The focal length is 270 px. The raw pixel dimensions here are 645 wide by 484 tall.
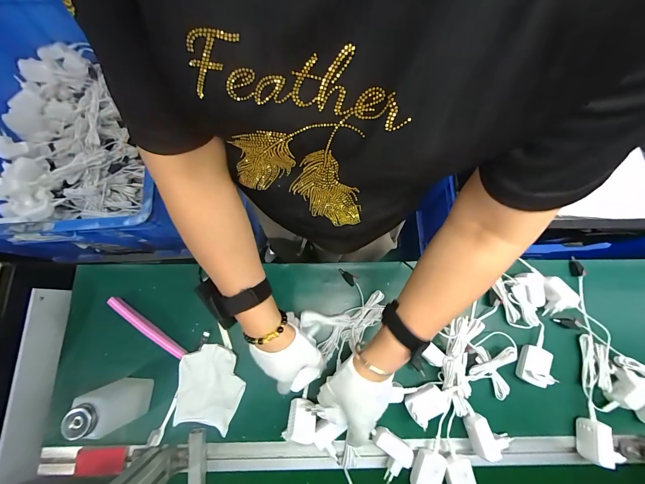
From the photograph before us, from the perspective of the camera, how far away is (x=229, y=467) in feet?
1.473

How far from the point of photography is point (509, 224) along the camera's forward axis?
0.846ft

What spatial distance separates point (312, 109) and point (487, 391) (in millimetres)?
544

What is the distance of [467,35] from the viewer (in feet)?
0.436

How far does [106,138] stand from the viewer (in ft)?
2.039

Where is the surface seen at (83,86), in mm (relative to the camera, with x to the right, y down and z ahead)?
(-554, -362, 638)

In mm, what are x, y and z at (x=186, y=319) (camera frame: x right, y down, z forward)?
(-260, 148, 525)

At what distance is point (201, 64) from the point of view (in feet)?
0.572

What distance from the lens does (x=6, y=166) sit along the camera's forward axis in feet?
1.829

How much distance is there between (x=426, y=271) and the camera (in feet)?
1.058

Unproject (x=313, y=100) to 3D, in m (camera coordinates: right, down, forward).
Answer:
(-0.006, -0.094, 0.183)

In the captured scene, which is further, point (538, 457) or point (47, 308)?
point (47, 308)

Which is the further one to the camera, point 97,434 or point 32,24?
point 32,24

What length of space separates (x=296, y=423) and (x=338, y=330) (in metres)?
0.151

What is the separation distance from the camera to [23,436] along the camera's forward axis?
49.2cm

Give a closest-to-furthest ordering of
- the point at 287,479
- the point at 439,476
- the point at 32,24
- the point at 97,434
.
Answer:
1. the point at 97,434
2. the point at 439,476
3. the point at 287,479
4. the point at 32,24

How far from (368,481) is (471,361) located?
25.8 cm

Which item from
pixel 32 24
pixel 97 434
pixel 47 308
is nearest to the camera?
pixel 97 434

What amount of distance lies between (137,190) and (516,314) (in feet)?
2.714

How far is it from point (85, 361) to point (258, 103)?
548mm

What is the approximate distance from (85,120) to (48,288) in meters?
0.370

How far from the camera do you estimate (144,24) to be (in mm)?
169
